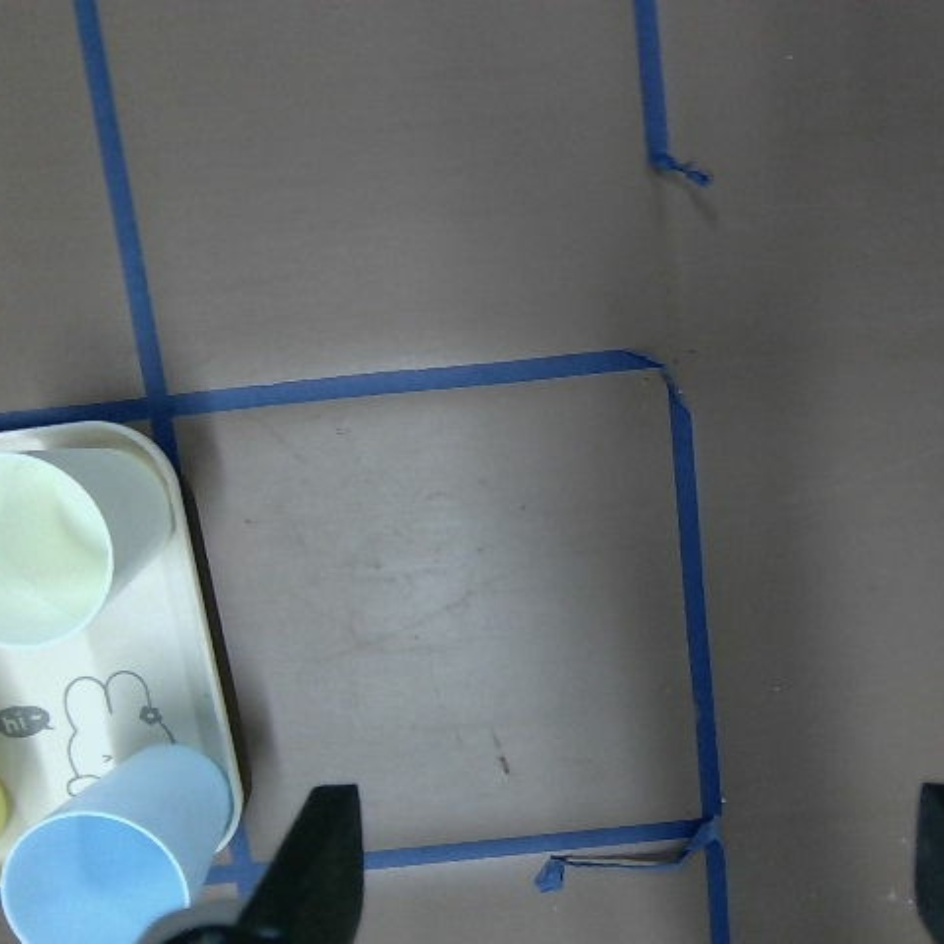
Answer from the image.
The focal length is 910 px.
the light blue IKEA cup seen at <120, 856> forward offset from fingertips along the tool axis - 0.26m
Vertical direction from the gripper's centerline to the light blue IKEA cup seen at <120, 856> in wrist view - down
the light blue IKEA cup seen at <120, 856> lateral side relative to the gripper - left
